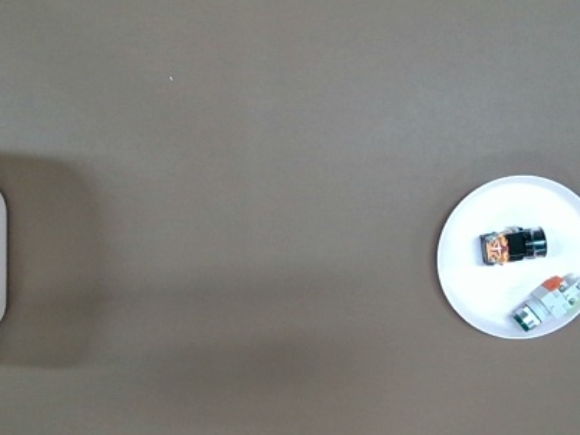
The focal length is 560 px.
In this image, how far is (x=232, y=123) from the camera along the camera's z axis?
0.653m

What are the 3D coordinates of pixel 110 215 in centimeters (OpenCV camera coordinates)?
(-21.2, -0.2, 67.7)

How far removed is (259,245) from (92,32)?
310mm

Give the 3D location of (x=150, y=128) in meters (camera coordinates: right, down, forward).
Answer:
(-0.161, -0.102, 0.665)

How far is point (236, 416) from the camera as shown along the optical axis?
0.671m

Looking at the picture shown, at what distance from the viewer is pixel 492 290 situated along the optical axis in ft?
2.041

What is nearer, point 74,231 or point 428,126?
point 428,126

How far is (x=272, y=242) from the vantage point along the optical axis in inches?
25.78

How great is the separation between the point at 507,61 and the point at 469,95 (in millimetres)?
55

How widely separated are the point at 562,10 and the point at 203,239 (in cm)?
47.7

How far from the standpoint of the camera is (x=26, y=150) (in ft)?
2.247

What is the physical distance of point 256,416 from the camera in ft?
2.192

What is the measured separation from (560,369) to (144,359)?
0.498 metres

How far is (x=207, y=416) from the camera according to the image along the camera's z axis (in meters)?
0.676

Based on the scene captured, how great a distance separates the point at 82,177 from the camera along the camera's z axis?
2.226 feet

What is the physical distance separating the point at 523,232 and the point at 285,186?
0.272 meters

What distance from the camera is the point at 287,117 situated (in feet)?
2.117

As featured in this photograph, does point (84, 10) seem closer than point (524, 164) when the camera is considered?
No

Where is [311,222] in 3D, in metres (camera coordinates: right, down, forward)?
(0.026, 0.006, 0.648)

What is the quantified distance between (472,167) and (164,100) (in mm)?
361
